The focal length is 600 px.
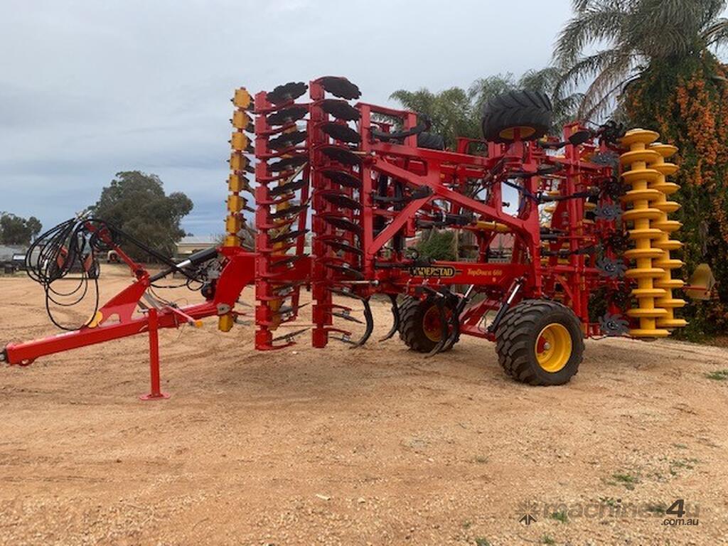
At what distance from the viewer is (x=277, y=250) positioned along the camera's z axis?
6332mm

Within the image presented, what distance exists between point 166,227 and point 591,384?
1875 inches

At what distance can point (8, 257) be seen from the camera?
49688mm

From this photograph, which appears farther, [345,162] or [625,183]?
[625,183]

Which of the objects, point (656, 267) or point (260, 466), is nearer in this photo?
point (260, 466)

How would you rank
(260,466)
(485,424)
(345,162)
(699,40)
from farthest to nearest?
(699,40)
(345,162)
(485,424)
(260,466)

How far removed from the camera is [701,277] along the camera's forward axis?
29.5 feet

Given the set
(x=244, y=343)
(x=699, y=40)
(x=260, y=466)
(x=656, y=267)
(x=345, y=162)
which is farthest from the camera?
(x=699, y=40)

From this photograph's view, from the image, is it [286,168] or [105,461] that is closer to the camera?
[105,461]

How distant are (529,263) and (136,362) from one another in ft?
17.6

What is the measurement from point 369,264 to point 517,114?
2.41 metres

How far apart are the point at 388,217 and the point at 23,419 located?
3.98 metres

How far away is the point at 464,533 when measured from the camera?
3.04 metres

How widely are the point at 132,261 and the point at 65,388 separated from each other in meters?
1.66

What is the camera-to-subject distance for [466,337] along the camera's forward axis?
1033 cm

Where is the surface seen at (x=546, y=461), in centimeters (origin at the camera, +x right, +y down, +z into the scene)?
(125, 129, 410)

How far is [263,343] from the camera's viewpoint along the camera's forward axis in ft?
20.1

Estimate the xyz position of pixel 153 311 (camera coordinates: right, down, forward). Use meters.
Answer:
(-2.02, 0.37, 5.72)

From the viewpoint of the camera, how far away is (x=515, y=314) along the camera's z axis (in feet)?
21.0

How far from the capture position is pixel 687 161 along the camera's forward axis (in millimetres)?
12320

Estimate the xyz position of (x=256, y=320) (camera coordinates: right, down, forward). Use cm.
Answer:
(-110, 48, 609)

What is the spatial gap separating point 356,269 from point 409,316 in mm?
2466

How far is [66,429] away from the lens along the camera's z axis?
472 centimetres
